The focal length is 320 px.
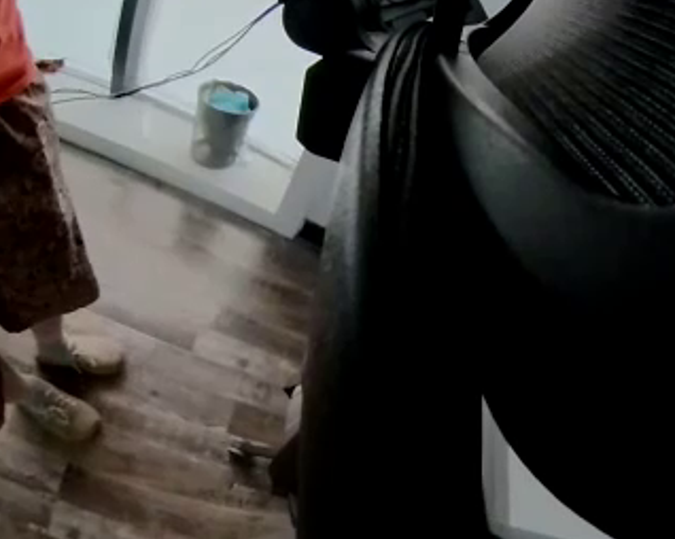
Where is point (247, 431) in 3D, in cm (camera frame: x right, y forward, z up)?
(-28.4, 87.5, -46.0)

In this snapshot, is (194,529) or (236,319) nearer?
(194,529)

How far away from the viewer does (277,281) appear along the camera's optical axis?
4.144 feet

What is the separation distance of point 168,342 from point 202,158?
75.3cm

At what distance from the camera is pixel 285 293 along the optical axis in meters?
1.239

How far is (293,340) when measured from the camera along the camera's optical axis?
3.715ft

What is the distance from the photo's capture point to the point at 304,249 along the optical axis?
1428 mm

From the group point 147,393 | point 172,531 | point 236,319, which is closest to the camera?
point 172,531

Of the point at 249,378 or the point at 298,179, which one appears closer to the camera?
the point at 249,378

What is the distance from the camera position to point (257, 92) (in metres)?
1.372

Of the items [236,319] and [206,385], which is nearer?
[206,385]

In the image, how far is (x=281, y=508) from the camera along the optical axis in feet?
2.490

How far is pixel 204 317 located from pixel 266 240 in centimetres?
43.3

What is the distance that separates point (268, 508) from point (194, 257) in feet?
2.827

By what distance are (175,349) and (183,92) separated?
3.836ft

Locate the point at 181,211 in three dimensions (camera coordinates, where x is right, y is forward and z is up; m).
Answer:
(-0.606, 1.273, 0.238)

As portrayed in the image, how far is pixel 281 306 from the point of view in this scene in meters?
1.197

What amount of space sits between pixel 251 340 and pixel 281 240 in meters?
0.484

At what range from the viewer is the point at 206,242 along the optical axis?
1232 millimetres

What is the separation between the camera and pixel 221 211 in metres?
1.355

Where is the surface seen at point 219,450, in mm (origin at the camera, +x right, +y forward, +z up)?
(-354, 812, -485)

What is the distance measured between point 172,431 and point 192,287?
47.5cm

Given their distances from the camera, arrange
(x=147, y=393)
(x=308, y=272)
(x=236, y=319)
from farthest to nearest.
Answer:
(x=308, y=272) > (x=236, y=319) > (x=147, y=393)
